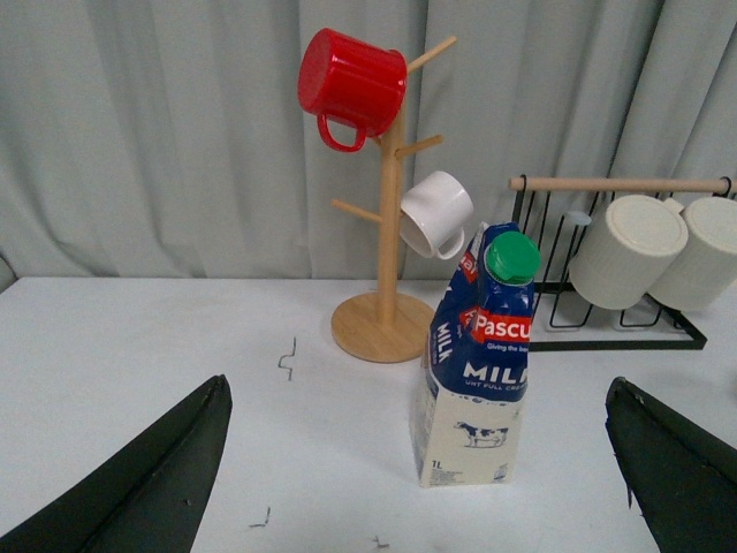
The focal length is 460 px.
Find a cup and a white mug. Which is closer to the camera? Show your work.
Cup: at (630, 244), depth ≈ 41.5 cm
White mug: at (435, 207), depth ≈ 46.5 cm
Comparison: 41.5 < 46.5
Closer: cup
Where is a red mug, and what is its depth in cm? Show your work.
Position in the image: (351, 85)
Endpoints: (331, 146), (365, 42)
Size in pixels = √((365 - 331)² + (146 - 42)²) = 109 px
True size ≈ 8.5 cm
Depth = focal length · true size / size in pixels = 460 · 8.5 / 109 = 35.9 cm
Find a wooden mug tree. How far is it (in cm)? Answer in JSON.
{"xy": [380, 325], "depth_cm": 52.5}
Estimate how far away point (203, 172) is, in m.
0.520
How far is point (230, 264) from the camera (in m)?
0.615
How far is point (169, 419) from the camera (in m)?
0.082
